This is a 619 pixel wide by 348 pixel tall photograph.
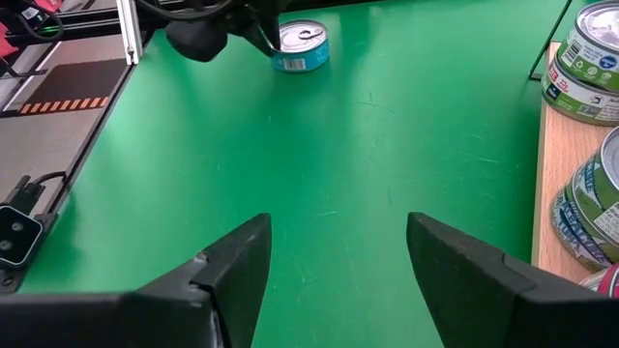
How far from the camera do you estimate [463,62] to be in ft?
1.320

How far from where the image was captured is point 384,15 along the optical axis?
19.47 inches

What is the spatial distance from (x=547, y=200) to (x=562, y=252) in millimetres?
41

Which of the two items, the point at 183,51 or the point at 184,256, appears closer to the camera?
the point at 184,256

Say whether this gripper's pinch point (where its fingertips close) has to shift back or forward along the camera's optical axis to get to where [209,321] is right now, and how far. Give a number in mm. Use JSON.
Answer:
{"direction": "back", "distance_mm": 53}

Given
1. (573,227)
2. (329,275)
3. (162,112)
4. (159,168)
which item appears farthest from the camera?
(162,112)

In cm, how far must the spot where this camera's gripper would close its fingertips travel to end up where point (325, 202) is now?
19.1

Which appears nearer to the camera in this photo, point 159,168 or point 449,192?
point 449,192

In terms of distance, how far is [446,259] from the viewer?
0.081m

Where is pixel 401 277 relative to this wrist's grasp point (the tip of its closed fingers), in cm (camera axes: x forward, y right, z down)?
(14.1, 6.5, 6.5)

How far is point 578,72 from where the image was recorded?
24.8 cm

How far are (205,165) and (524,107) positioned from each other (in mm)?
357

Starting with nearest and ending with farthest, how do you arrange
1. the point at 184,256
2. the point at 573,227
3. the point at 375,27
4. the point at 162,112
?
1. the point at 573,227
2. the point at 184,256
3. the point at 162,112
4. the point at 375,27

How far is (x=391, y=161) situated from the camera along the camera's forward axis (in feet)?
1.050

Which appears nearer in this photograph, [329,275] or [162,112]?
[329,275]

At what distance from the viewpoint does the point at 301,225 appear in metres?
0.288

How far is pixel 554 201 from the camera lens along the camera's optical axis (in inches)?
8.74

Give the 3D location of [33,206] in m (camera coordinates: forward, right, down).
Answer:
(0.307, -0.269, 0.032)

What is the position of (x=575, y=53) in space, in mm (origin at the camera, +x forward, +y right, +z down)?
(247, 213, -95)

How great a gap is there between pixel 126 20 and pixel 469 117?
0.516 m

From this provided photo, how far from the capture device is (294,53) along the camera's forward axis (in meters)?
0.408

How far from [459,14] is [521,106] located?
208 millimetres

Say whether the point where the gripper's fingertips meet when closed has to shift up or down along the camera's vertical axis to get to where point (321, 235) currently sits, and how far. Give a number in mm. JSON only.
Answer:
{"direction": "down", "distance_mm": 36}

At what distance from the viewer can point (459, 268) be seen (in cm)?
7.6

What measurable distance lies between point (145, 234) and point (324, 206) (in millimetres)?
173

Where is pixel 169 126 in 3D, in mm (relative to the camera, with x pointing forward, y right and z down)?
(393, -172, -59)

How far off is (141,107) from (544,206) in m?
0.455
